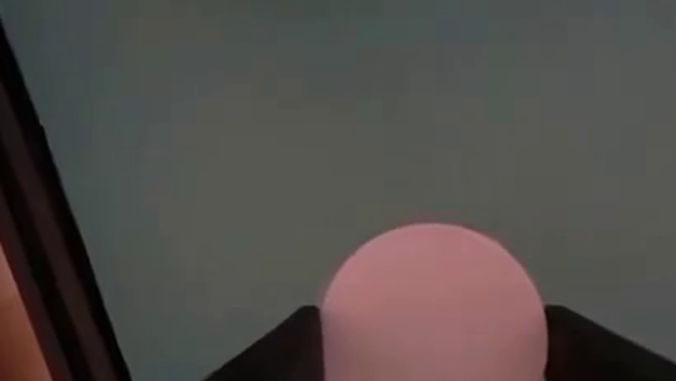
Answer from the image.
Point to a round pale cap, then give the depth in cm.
(432,335), 10 cm
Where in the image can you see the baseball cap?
I don't see the baseball cap anywhere in the frame.
